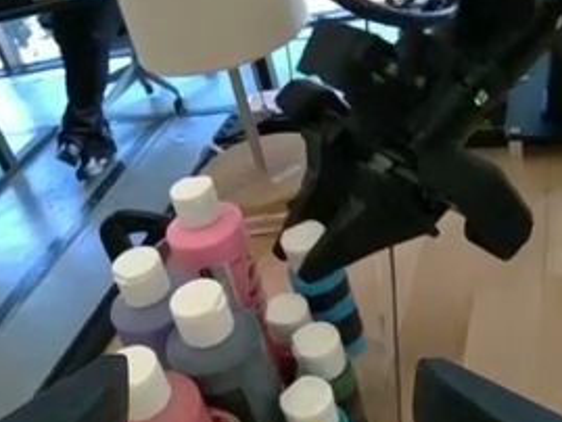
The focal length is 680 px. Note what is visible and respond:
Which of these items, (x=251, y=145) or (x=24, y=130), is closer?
(x=251, y=145)

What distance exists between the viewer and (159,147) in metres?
2.820

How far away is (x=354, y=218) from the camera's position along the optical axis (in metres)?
0.380

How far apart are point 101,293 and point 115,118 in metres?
1.318

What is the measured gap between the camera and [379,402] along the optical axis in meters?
0.454

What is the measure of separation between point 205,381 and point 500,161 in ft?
1.412

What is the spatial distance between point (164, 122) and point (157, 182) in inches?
20.36

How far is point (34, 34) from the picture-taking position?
379.5 centimetres

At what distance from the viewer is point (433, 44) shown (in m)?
0.376

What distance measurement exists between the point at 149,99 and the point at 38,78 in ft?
3.458

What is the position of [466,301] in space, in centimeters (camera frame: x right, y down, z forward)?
(13.6, 6.8, 51.4)

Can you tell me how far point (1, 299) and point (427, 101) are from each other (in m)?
2.077

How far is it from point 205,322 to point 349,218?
110mm

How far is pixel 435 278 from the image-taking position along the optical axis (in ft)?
1.782

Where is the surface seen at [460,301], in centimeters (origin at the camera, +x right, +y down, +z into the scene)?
(13.2, 6.8, 51.5)

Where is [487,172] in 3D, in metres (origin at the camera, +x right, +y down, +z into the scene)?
(0.095, -0.017, 0.328)

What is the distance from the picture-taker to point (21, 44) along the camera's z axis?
383.8 cm

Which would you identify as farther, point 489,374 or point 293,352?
point 489,374

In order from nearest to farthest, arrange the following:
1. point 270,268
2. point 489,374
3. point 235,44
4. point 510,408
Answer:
point 510,408, point 489,374, point 235,44, point 270,268

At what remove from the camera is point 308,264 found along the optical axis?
1.286ft

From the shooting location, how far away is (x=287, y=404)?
33.7 centimetres

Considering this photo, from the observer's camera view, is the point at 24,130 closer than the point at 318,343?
No

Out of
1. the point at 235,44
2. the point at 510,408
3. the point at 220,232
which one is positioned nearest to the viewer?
the point at 510,408
